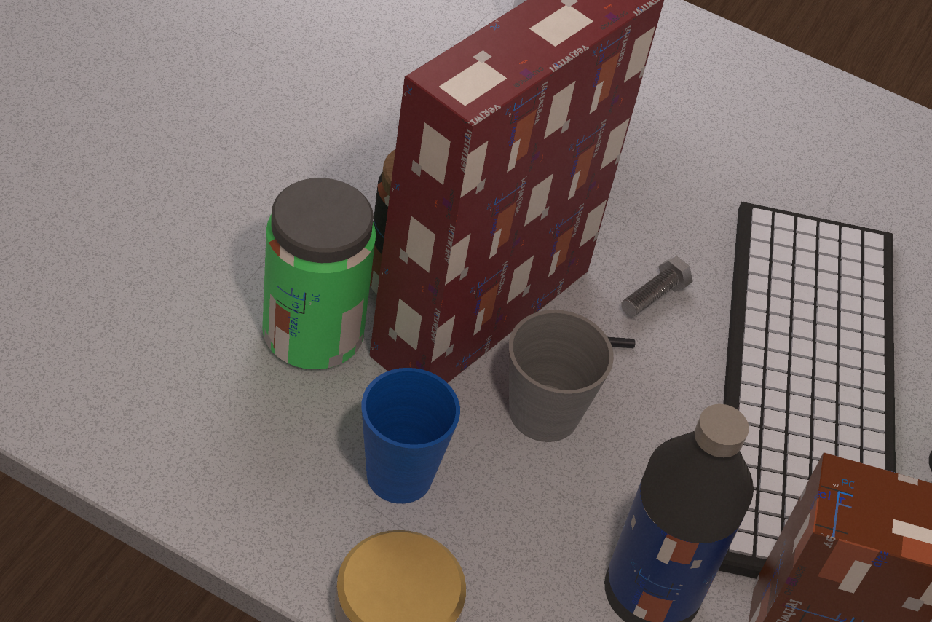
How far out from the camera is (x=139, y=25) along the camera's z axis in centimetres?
138.6

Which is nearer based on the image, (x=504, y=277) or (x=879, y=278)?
(x=504, y=277)

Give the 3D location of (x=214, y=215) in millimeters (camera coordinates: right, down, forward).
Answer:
(-201, -76, 1254)

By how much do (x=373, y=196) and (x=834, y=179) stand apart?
0.41 m

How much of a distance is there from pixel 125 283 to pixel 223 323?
0.08m

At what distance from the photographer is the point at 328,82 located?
1.37 m

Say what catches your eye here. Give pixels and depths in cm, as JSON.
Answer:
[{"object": "box", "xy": [504, 175], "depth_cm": 102.5}, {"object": "keyboard", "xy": [806, 360], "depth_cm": 121.2}]

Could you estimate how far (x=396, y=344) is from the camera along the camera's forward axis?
1146mm

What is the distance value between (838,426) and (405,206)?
38.1cm

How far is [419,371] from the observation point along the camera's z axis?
107.5 centimetres

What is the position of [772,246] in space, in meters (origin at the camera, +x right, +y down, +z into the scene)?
(0.252, -0.053, 1.290)

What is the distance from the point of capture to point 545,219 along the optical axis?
1127 millimetres

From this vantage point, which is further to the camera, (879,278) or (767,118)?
(767,118)

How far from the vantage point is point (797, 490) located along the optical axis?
1132 mm

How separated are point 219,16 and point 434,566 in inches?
23.82

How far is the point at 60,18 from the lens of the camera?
1.38 metres

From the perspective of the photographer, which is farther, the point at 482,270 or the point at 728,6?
the point at 728,6

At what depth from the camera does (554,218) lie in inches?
44.84
